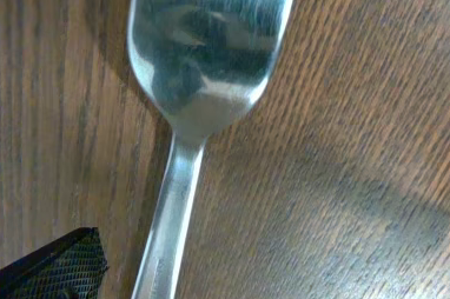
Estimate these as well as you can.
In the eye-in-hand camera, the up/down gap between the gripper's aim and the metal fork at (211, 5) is 2.3 inches up.
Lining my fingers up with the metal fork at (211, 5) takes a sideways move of 0.6 inches left.
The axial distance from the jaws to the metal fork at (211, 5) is 0.3 inches.
